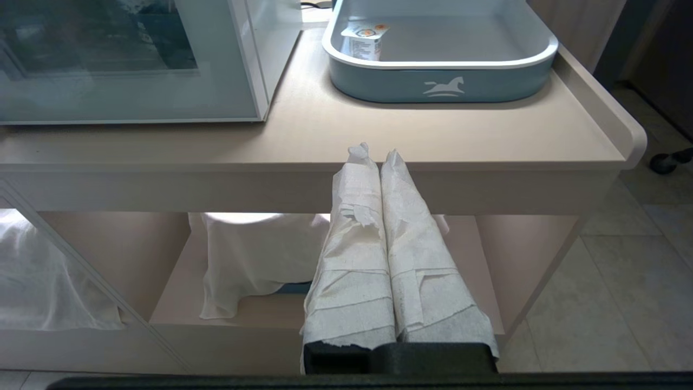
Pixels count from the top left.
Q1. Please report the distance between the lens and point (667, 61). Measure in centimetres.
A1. 194.1 centimetres.

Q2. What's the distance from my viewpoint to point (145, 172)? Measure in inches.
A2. 17.9 inches.

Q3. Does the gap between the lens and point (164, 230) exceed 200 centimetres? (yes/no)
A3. No.

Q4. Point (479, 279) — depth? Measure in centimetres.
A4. 86.9 centimetres.

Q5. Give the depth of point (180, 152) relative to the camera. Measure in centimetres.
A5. 45.6 centimetres.

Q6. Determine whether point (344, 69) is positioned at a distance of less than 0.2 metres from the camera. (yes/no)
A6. No.

